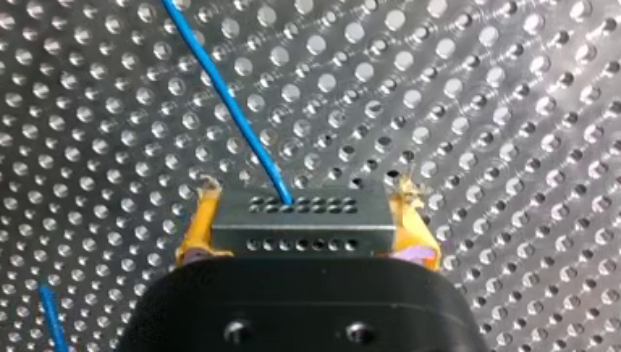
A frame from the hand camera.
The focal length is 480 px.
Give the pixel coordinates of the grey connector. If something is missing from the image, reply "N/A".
(299,233)
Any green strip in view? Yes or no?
no
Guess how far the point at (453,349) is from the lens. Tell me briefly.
The distance between the lens and the point at (453,349) is 7.0 cm.
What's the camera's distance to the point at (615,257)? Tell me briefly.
The estimated depth of the point at (615,257) from the camera is 26.8 cm.
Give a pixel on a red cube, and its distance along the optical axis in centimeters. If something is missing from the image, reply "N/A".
N/A
